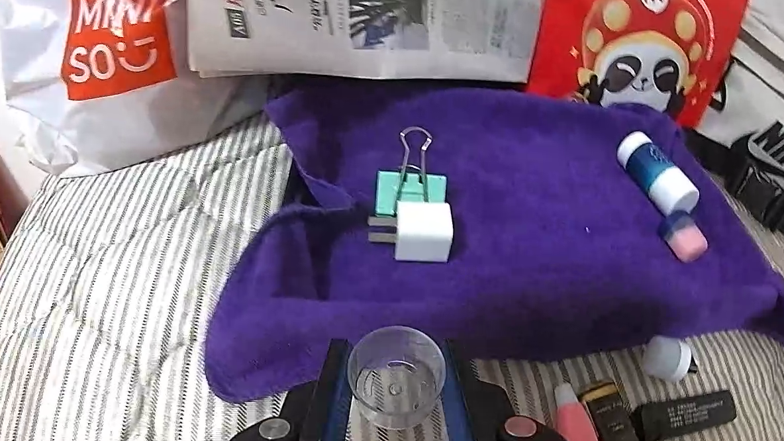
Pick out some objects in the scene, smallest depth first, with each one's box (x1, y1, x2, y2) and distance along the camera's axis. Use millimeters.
1. white power adapter: [395, 201, 454, 262], 208 mm
2. pink eraser: [659, 213, 708, 263], 233 mm
3. green binder clip: [368, 126, 446, 243], 244 mm
4. white bottle: [616, 131, 699, 217], 257 mm

